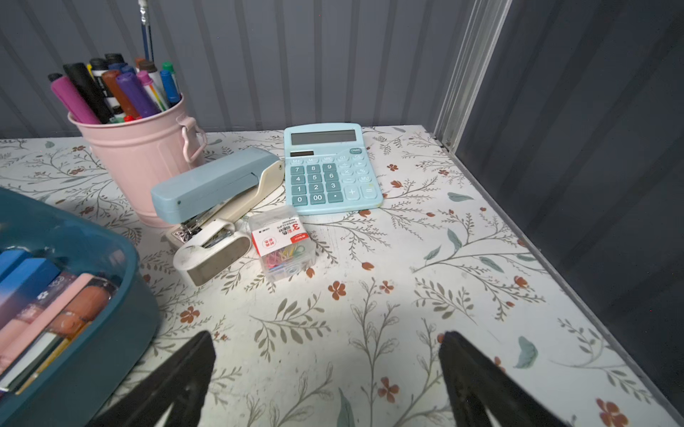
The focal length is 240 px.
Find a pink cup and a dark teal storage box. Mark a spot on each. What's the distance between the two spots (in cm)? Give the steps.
Pink cup: pixel (146, 150), depth: about 22.3 cm
Dark teal storage box: pixel (74, 386), depth: about 13.2 cm
Offset in the image plane: about 14.6 cm
Depth offset = 22.3 - 13.2 = 9.1 cm
Total distance = sqrt(offset in the image plane^2 + depth offset^2) = sqrt(14.6^2 + 9.1^2) = 17.2 cm
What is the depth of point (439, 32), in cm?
37.9
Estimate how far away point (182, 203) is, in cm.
22.1
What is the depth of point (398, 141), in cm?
42.5
